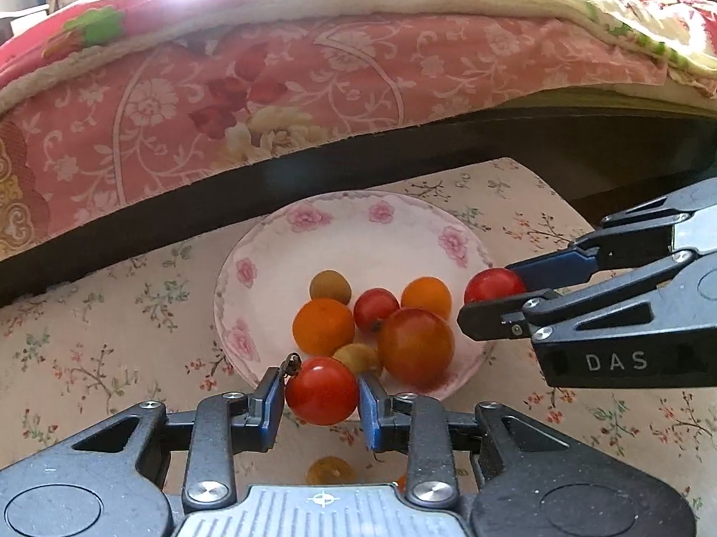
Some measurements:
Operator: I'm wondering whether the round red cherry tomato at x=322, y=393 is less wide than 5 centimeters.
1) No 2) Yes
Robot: 2)
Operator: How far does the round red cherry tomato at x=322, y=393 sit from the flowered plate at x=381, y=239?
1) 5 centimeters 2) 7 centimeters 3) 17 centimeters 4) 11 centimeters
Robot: 3)
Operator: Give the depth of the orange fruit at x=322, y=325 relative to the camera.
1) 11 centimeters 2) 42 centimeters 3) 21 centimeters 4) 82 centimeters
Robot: 3)
